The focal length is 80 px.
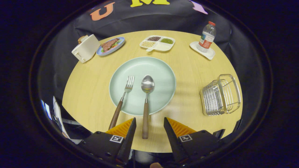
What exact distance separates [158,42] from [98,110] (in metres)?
0.427

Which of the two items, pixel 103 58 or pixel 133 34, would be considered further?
pixel 133 34

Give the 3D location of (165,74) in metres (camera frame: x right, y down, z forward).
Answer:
(0.045, -0.041, 0.232)

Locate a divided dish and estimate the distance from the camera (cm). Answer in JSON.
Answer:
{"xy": [157, 43], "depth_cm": 31.0}

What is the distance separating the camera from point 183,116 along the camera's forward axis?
0.182 metres

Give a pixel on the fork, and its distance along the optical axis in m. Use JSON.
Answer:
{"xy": [128, 88], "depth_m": 0.227}

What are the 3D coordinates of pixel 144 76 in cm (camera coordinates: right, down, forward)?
(-2.4, -3.3, 24.2)

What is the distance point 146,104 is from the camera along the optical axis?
180 millimetres

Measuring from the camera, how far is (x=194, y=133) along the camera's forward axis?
65 millimetres

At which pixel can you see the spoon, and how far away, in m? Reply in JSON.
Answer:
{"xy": [147, 98], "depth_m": 0.200}

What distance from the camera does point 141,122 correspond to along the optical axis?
184mm

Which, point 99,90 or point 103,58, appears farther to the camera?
point 103,58

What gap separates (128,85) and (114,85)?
4.8cm

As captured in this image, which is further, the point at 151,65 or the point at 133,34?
the point at 133,34

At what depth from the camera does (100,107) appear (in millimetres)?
208

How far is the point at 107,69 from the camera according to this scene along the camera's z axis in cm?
28.1

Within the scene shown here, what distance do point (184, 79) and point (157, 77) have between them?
0.292ft

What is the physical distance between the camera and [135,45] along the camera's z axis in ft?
1.145

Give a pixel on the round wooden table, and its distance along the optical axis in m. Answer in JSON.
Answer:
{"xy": [88, 93], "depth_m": 0.235}

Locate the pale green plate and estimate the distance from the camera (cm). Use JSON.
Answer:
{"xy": [163, 74], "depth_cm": 23.5}

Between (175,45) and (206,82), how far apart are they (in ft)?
0.833

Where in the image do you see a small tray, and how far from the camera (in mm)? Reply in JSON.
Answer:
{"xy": [210, 55], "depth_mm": 267}

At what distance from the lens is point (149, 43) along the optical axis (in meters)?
0.318
